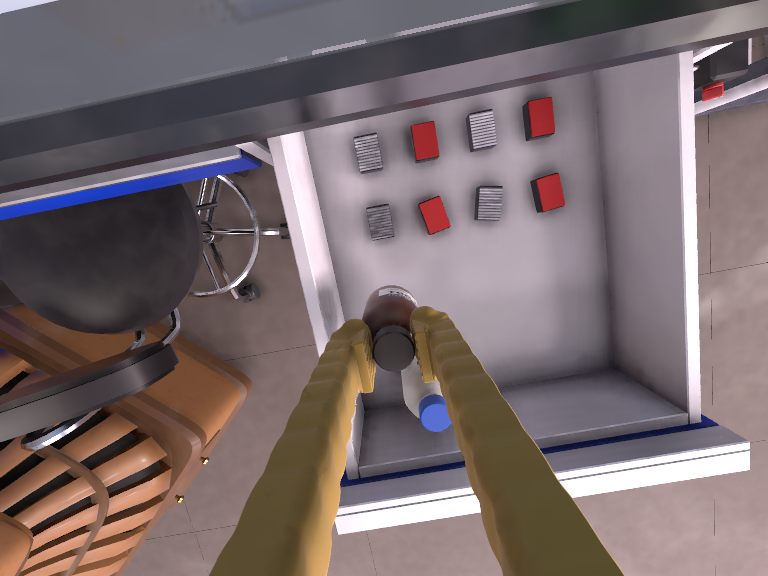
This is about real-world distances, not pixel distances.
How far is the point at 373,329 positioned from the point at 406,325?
2.4 centimetres

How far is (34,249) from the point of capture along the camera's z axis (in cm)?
50.9

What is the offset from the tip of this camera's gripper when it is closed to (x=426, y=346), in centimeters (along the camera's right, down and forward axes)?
(1.9, -0.4, -3.6)

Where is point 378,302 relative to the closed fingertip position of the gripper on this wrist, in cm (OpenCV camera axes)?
(-1.0, -2.7, 2.9)

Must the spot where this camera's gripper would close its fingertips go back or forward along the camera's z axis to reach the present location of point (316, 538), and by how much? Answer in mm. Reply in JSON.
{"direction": "back", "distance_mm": 143}

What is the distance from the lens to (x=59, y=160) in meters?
0.145

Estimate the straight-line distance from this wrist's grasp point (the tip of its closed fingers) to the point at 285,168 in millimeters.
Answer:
163

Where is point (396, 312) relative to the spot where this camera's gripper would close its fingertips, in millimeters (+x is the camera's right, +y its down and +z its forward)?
(3, -20, 13)

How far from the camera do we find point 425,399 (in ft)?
0.974

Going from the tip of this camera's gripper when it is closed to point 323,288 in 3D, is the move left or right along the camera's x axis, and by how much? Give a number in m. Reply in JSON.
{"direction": "left", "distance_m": 0.063}

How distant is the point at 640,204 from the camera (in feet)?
1.027

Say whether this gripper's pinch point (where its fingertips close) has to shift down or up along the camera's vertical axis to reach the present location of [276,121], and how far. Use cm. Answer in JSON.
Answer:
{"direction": "up", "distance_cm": 11.1}

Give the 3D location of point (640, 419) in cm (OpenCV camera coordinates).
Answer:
(23.8, 12.2, 30.6)

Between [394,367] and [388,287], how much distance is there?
10.5cm

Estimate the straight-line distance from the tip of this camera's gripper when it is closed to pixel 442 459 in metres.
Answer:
0.156

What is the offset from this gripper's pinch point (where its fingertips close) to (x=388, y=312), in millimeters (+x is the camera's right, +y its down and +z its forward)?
(-3, -20, 14)

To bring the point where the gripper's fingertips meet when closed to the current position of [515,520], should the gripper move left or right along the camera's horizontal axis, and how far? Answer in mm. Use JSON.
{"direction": "right", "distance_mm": 21}

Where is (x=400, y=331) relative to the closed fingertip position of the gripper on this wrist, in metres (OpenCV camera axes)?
(0.005, -0.009, -0.010)

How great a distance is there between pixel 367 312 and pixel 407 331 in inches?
1.61

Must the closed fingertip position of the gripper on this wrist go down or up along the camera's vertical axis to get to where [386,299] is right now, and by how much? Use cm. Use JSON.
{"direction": "up", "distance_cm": 2.9}
